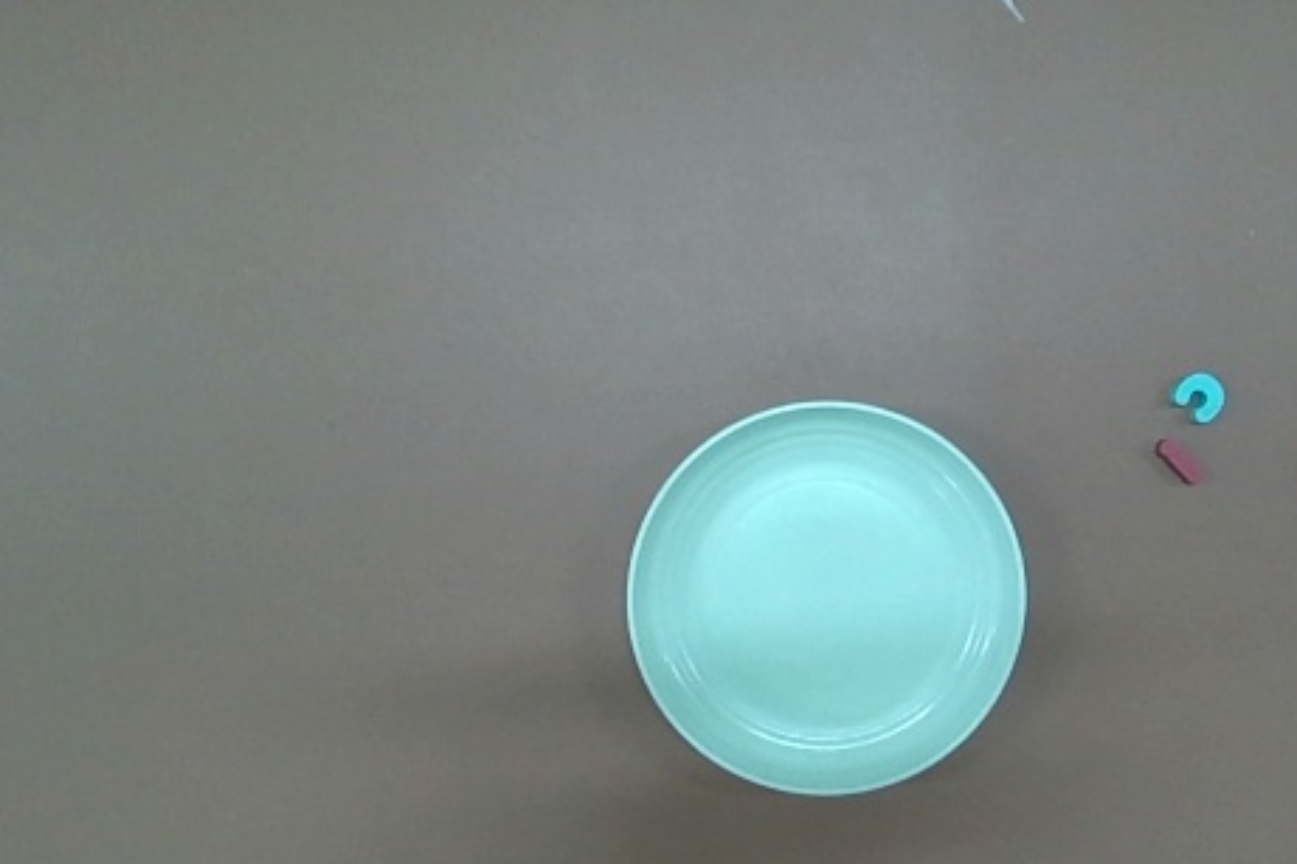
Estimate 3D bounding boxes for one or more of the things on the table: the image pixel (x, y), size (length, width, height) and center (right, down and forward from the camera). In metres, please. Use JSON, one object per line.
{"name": "mint green plate", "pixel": [825, 598], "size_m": [0.192, 0.192, 0.022], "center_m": [0.089, 0.084, 0.540]}

